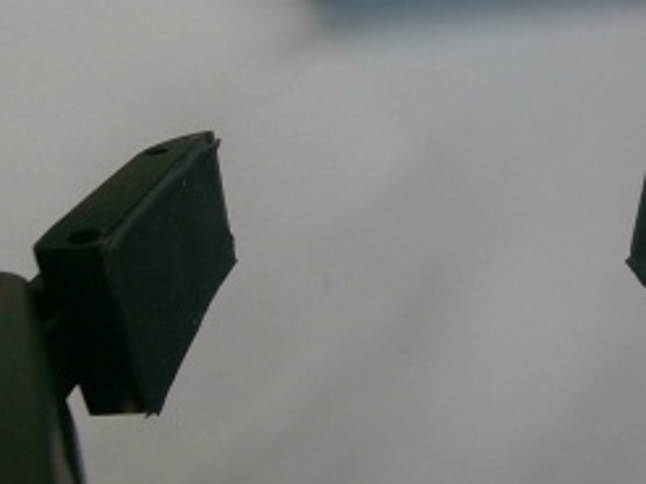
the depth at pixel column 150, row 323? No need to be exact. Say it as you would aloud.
eight centimetres
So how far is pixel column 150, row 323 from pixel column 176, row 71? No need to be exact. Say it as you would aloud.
fifteen centimetres
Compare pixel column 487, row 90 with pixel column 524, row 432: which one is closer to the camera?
pixel column 524, row 432
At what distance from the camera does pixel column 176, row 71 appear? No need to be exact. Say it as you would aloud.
twenty-one centimetres
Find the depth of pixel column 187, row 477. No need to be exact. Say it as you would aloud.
sixteen centimetres
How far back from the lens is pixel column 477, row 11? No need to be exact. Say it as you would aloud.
twenty-three centimetres
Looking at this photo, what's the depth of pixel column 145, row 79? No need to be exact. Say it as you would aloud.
twenty-one centimetres
